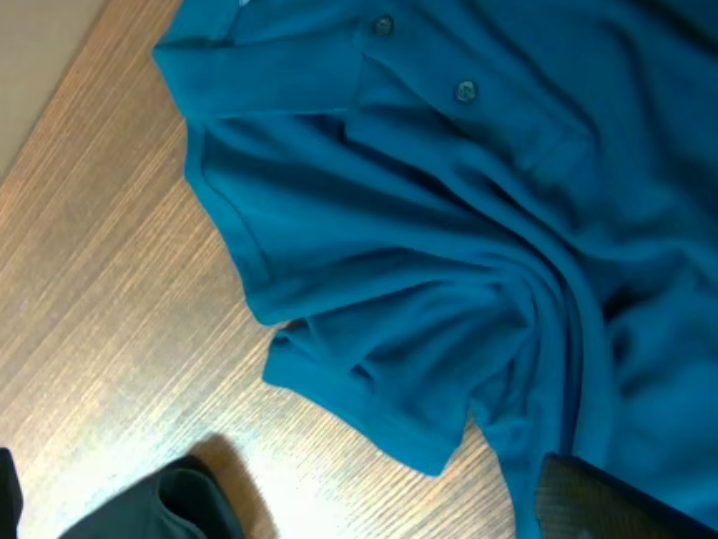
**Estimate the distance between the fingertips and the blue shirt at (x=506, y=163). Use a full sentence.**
The blue shirt sits 0.236 m from the gripper's fingertips.

